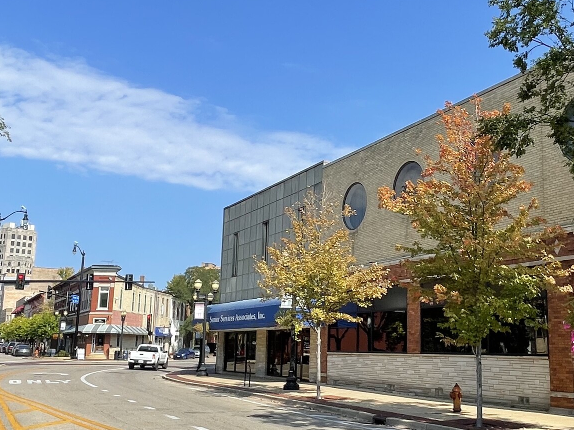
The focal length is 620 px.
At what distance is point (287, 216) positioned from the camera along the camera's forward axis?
31.1m

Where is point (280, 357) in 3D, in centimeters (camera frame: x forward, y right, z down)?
(3189, -26, 734)

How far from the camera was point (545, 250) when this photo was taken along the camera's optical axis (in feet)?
45.1

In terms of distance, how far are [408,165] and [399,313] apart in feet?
18.7

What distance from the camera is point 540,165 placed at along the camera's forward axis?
17.7 metres

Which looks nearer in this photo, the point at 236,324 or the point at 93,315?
the point at 236,324

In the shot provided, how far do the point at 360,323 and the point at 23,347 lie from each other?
2449 inches

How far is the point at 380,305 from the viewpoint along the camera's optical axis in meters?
24.3

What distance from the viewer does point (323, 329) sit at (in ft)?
88.0

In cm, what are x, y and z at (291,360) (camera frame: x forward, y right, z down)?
(2544, 24, 597)

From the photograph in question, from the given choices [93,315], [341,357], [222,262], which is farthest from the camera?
[93,315]

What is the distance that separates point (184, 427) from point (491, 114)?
964 centimetres

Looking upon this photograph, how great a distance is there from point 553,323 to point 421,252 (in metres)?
4.52

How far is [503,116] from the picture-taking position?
12564 mm

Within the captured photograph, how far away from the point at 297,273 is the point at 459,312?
8.88m

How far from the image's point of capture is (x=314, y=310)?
21435mm

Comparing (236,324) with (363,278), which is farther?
(236,324)

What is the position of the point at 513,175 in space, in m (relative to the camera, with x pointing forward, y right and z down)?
(14.33, 5.38, -0.95)

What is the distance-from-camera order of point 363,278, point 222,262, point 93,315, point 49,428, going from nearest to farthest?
point 49,428
point 363,278
point 222,262
point 93,315

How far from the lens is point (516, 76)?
19057 mm

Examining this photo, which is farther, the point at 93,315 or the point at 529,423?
the point at 93,315

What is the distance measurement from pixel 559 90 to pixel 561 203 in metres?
5.59

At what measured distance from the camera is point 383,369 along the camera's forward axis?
23165 millimetres
